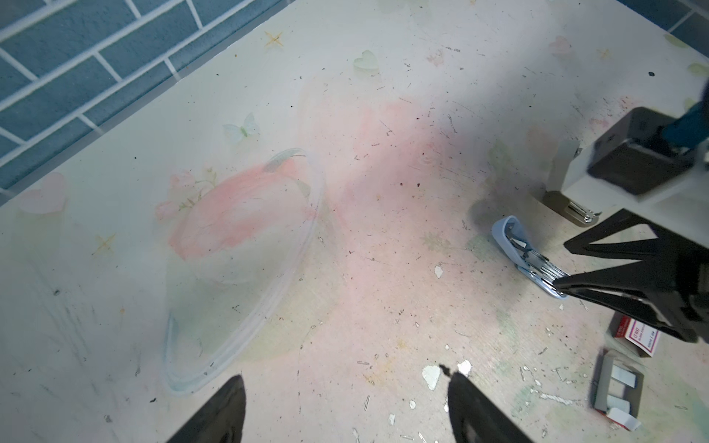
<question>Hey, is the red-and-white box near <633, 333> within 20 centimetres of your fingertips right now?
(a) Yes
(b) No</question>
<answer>b</answer>
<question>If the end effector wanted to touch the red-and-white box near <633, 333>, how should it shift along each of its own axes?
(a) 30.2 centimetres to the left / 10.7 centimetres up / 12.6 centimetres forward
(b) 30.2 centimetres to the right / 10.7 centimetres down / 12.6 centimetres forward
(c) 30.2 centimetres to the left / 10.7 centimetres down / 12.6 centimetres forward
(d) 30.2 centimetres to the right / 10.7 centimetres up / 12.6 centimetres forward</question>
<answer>b</answer>
